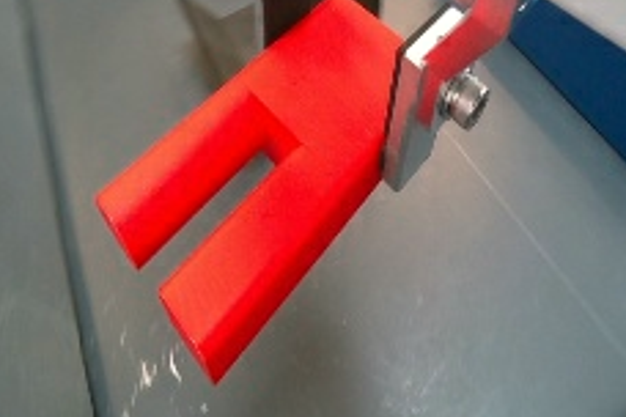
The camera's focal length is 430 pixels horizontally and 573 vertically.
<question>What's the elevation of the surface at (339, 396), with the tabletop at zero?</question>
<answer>0mm</answer>
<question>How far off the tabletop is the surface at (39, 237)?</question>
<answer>19mm</answer>
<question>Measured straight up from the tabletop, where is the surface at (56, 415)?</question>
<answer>23mm</answer>
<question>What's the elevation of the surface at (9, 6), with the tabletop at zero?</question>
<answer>15mm</answer>
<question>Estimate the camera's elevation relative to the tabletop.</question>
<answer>226mm</answer>
